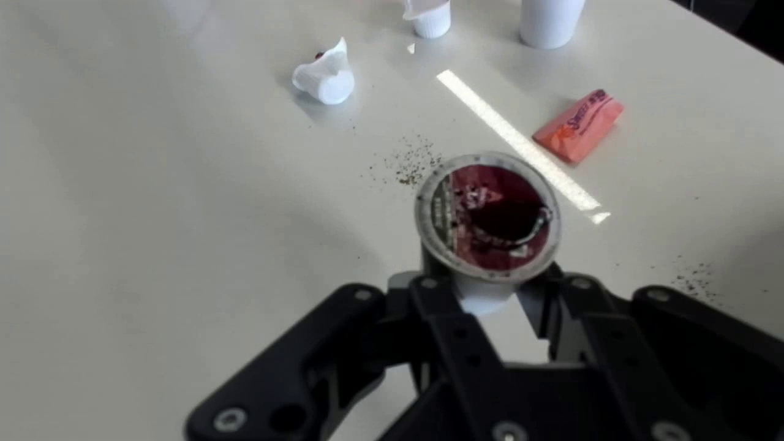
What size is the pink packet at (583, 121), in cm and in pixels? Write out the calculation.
Physical size ≈ 4.9 cm
Edge pixels: (552, 153), (609, 96)
Size in pixels = √((609 - 552)² + (153 - 96)²) = 81 px
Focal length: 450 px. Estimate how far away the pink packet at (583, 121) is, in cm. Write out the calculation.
Depth = focal length · physical size / size in pixels = 450 · 4.9 / 81 = 27.2 cm
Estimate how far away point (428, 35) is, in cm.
32.9
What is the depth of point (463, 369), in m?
0.086
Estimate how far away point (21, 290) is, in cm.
26.9
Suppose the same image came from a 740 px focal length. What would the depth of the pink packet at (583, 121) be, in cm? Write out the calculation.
Depth = focal length · physical size / size in pixels = 740 · 4.9 / 81 = 44.8 cm
